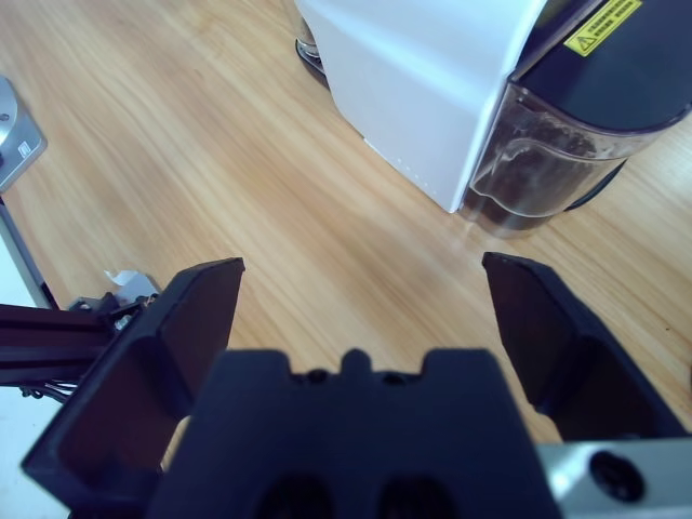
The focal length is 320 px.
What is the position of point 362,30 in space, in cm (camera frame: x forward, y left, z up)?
(20.2, -0.5, 15.5)

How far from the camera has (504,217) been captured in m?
0.266

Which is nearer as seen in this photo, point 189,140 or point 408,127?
point 408,127

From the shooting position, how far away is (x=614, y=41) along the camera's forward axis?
0.476 feet

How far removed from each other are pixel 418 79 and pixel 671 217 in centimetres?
26.9

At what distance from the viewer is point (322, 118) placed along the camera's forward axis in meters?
0.358

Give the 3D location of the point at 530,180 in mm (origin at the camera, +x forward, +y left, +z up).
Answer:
(204, -112, 60)

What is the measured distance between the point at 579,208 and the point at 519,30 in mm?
217

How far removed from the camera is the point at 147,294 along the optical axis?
0.336 metres

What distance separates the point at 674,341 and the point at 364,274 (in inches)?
10.65

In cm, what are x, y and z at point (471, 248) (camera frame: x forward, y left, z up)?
(30.5, -11.1, 2.5)

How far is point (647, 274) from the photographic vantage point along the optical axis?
276 millimetres

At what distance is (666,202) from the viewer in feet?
0.932

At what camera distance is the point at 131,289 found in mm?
343

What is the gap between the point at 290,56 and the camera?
38.1cm

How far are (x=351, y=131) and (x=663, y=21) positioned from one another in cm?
25.8

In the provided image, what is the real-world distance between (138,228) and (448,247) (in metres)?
0.344

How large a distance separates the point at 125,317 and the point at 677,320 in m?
0.494

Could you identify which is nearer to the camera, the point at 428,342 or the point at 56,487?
the point at 56,487

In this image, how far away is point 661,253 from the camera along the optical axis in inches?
10.92

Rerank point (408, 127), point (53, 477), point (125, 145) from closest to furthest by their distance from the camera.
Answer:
point (53, 477)
point (408, 127)
point (125, 145)

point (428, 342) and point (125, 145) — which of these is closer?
point (428, 342)

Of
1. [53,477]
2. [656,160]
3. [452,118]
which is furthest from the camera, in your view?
[656,160]
